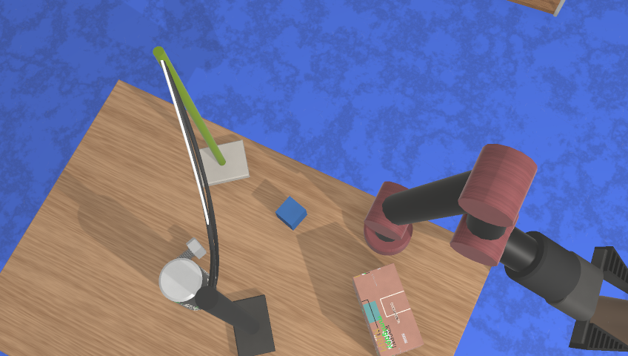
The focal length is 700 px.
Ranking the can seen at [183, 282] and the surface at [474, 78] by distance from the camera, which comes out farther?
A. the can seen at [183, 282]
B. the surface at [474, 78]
B.
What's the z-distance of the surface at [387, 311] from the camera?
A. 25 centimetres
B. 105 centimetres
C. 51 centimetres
B.
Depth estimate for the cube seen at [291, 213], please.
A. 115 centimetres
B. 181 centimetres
A.
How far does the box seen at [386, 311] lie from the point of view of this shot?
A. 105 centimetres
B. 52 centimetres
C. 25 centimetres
A.
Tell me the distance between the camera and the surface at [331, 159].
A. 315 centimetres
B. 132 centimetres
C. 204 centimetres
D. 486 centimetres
C.
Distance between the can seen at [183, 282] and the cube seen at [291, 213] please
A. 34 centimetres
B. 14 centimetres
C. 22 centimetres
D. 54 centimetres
C.
